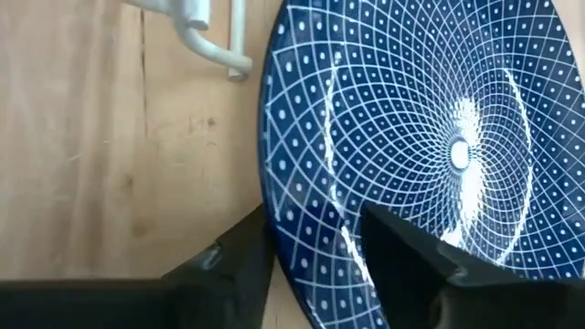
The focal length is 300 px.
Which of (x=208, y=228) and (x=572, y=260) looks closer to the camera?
(x=208, y=228)

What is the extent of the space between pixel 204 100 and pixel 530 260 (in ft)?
0.609

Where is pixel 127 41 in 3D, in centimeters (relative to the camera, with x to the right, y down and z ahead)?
(-4.5, -3.4, 8.1)

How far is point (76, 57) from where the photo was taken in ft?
0.247

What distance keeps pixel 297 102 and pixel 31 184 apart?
0.078 m

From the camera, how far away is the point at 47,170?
0.072 m

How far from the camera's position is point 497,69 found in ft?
0.548

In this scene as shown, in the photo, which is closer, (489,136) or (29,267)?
(29,267)

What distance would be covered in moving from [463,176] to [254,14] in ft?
0.421

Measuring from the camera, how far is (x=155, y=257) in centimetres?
8.3

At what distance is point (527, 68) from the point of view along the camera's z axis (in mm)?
170

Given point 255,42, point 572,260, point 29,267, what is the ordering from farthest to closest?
point 572,260, point 255,42, point 29,267

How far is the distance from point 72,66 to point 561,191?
0.234 metres

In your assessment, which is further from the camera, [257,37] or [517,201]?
[517,201]

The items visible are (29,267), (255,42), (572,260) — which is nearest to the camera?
(29,267)

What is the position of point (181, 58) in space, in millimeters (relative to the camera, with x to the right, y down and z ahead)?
(-32, -32, 88)

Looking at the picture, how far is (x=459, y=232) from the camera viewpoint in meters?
0.147

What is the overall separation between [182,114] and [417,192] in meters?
0.107

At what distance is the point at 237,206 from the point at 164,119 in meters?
0.034

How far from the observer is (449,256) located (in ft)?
0.208

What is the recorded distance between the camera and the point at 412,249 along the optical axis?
6.8cm

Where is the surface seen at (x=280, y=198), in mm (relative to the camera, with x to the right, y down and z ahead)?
(-3, 11, 95)

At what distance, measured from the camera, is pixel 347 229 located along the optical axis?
0.116 metres
